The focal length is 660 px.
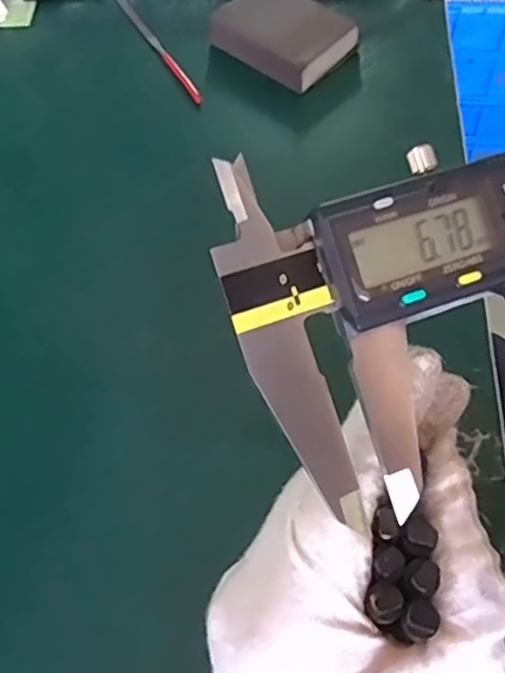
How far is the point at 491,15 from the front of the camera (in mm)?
1065

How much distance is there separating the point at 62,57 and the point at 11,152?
0.298ft

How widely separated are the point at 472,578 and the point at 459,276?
0.227ft

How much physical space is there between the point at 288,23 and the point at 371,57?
70mm

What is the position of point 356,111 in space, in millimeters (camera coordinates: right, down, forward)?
(75, -162, 460)

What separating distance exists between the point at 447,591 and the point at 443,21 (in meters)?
0.49

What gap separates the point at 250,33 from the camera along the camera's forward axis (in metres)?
0.47

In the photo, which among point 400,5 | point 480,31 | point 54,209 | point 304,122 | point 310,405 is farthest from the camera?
point 480,31

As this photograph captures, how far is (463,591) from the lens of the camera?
0.487 feet

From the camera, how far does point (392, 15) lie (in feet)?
1.68

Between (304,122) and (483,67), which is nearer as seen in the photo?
(304,122)

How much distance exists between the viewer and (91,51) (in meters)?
0.56

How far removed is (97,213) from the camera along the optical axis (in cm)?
59.9

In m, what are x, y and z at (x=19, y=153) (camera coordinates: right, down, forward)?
(-0.198, -0.156, 0.568)

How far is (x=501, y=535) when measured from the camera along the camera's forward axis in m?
0.31

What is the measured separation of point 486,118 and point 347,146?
0.94 meters

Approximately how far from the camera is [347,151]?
0.43m

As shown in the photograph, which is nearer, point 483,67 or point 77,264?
point 77,264

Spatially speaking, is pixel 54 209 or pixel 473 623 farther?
pixel 54 209

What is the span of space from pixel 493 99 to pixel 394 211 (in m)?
1.23

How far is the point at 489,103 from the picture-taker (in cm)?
121.3

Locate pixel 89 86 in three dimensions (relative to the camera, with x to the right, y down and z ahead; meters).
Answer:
(-0.141, -0.216, 0.568)

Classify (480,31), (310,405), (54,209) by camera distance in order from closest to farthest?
1. (310,405)
2. (54,209)
3. (480,31)
